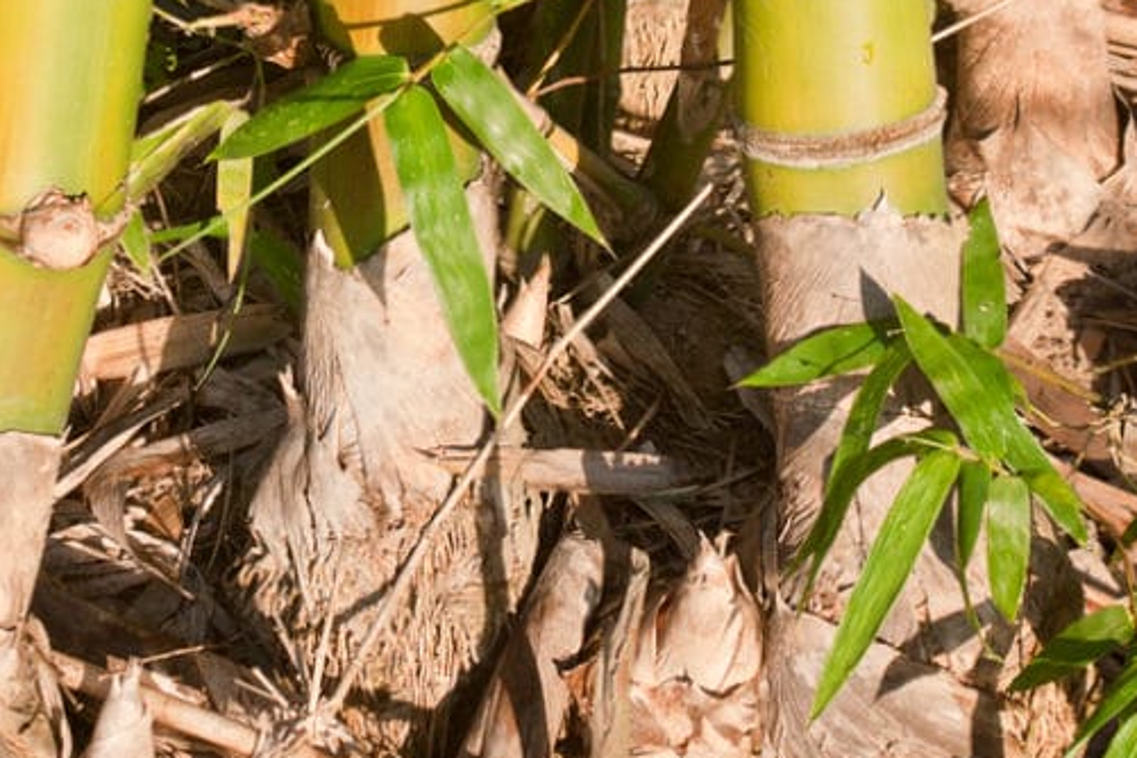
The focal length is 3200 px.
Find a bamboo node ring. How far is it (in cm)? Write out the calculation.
Location: (845, 141)
Edge pixels: (740, 153), (945, 128)
Apparent size = √((945 − 740)² + (153 − 128)²) = 207 px
Actual size ≈ 6.9 cm
Distance from the camera = focal length × actual size / apparent size = 3200 × 6.9 / 207 = 106.7 cm
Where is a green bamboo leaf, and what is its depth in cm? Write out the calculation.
Location: (445, 232)
Edge pixels: (407, 94), (495, 411)
Apparent size = √((495 − 407)² + (411 − 94)²) = 329 px
Actual size ≈ 10.5 cm
Distance from the camera = focal length × actual size / apparent size = 3200 × 10.5 / 329 = 102.1 cm
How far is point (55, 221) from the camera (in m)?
1.04
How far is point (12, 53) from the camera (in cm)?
102.3
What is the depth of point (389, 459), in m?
1.15
